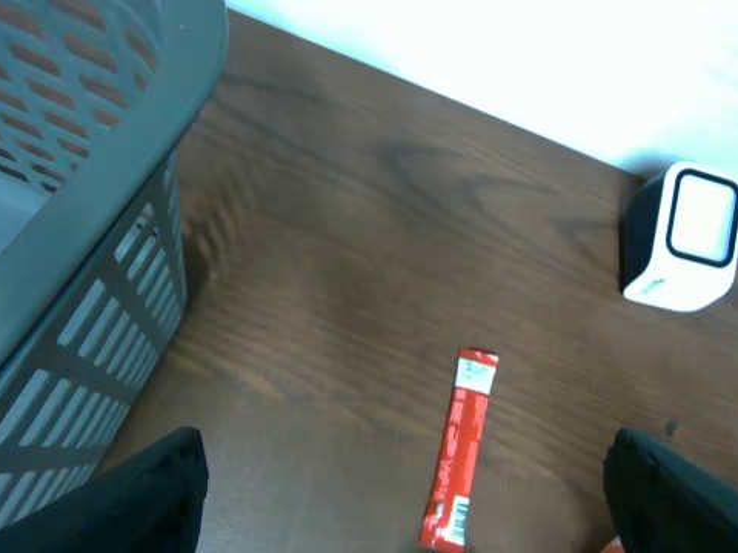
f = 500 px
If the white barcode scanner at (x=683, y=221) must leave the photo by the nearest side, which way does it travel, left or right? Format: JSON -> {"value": "right"}
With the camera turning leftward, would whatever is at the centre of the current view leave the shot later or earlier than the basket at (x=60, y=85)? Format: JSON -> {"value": "earlier"}
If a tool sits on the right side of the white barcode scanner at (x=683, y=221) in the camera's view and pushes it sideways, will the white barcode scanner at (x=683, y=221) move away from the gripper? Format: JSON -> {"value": "no"}
